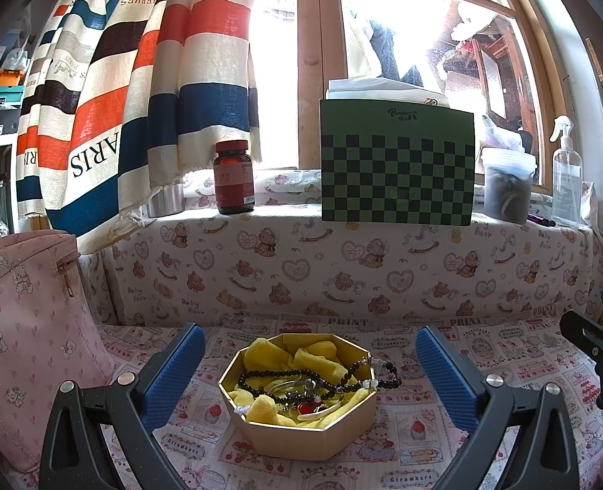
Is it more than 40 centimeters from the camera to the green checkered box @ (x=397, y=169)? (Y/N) N
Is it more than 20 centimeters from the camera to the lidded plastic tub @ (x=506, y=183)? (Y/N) Y
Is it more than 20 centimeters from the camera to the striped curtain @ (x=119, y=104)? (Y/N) Y
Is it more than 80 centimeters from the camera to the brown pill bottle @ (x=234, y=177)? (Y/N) N
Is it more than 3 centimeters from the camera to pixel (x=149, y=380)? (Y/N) Y
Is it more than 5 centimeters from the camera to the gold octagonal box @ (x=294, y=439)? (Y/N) Y
